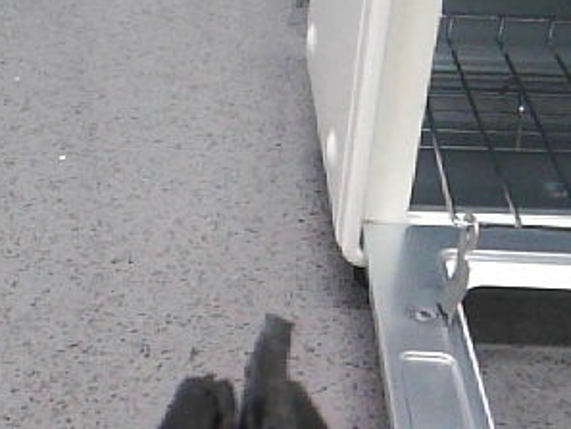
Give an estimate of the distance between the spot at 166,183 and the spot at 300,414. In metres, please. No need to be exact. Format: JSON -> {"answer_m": 0.38}
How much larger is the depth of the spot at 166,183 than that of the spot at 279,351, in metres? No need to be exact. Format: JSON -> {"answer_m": 0.35}
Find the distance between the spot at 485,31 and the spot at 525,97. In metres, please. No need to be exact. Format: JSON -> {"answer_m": 0.07}
